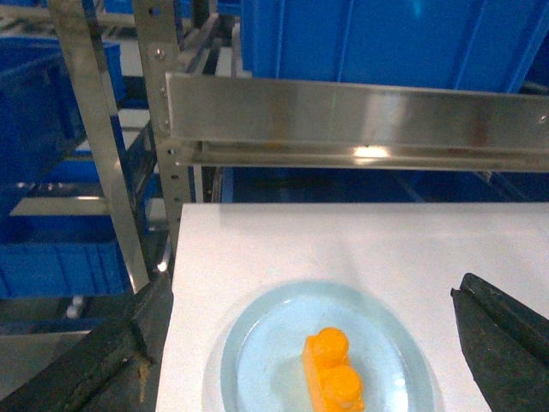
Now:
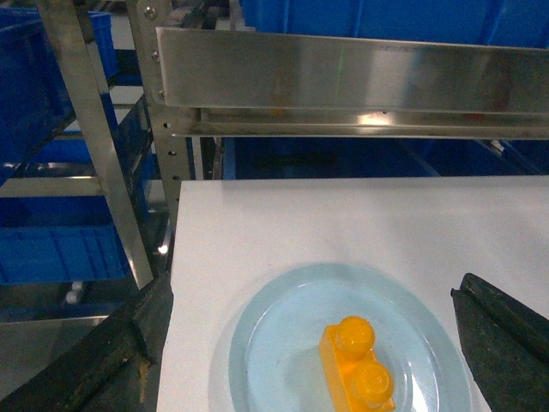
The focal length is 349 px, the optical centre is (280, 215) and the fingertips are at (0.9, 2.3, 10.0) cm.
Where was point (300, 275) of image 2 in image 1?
[287, 291]
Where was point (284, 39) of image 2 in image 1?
[278, 84]
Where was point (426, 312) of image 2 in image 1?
[399, 326]
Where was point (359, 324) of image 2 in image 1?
[335, 334]
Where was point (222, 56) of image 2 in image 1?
[222, 98]
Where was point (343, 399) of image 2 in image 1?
[320, 400]
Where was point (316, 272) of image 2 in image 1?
[301, 289]
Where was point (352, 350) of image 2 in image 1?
[328, 357]
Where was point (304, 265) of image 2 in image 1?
[291, 282]
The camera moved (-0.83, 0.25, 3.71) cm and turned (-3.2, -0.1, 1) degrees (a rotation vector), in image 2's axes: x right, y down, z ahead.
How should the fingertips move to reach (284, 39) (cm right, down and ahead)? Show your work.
Match in image 1: (278, 84)
Lens distortion: small
Without the rotation = (278, 84) rotated by (3.2, 0.1, -1) degrees = (276, 61)
Disparity in y = 61 − 39 = 22 px
Pixels from centre = 61 − 215 = -154 px
Depth = (focal length × move down − pixels from centre × move ahead) ÷ disparity = (349 × 0.25 − (-154) × 3.71) ÷ 22 = (87.25 − (-571.34)) ÷ 22 = 658.59 ÷ 22 = 29.9 cm
Right of the camera = (x − centre x) × depth ÷ focal length = (284 − 280) × 29.9 ÷ 349 = 0.3 cm
Down from the camera = (y − centre y) × depth ÷ focal length = (39 − 215) × 29.9 ÷ 349 = -15.1 cm
Offset = (right, down, depth) − fingertips = (0.3, -15.1, 29.9) − (0.9, 2.3, 10.0) = (-0.6, -17.4, 19.9) cm
Would closing now pinch that exact spot? no
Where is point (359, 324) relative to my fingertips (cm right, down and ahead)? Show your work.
Match in image 1: (335, 334)
Lens distortion: small
Without the rotation = (335, 334) rotated by (3.2, 0.1, -1) degrees = (337, 312)
Disparity in x = 337 − 359 = -22 px
Pixels from centre = 337 − 280 = 57 px
Depth = (focal length × move right − pixels from centre × move ahead) ÷ disparity = (349 × (-0.83) − 57 × 3.71) ÷ (-22) = (-289.67 − 211.47) ÷ (-22) = -501.14 ÷ (-22) = 22.8 cm
Right of the camera = (x − centre x) × depth ÷ focal length = (359 − 280) × 22.8 ÷ 349 = 5.2 cm
Down from the camera = (y − centre y) × depth ÷ focal length = (324 − 215) × 22.8 ÷ 349 = 7.1 cm
Offset = (right, down, depth) − fingertips = (5.2, 7.1, 22.8) − (0.9, 2.3, 10.0) = (4.3, 4.8, 12.8) cm
Would closing now pinch that exact spot? no
